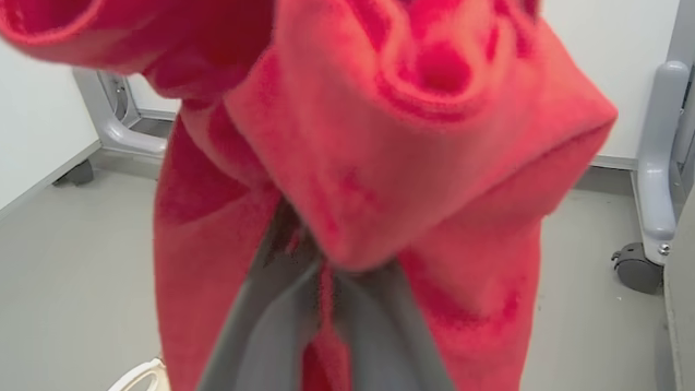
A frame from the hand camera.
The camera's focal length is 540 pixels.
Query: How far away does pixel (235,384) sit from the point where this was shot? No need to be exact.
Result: About 6 cm.
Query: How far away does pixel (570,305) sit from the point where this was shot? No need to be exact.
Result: About 71 cm.
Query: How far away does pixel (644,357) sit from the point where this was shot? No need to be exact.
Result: About 65 cm.
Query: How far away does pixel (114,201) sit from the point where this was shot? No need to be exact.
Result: About 98 cm.
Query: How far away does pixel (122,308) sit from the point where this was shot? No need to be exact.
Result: About 77 cm.
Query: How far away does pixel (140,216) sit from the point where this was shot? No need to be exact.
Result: About 93 cm.
